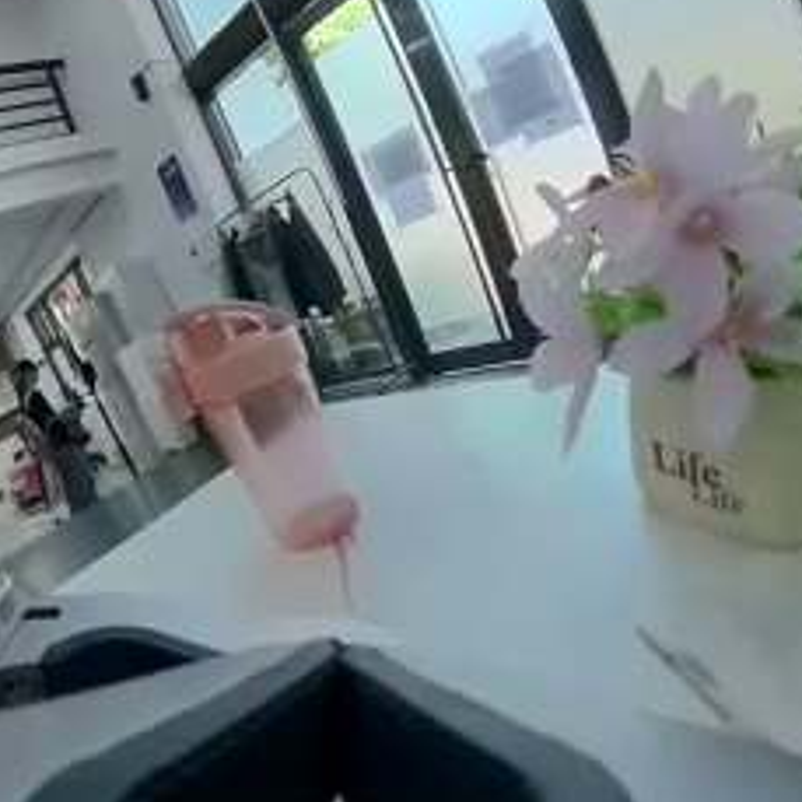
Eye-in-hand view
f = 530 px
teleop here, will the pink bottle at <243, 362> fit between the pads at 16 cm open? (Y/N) Y
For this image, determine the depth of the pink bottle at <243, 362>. approximately 31.3 cm
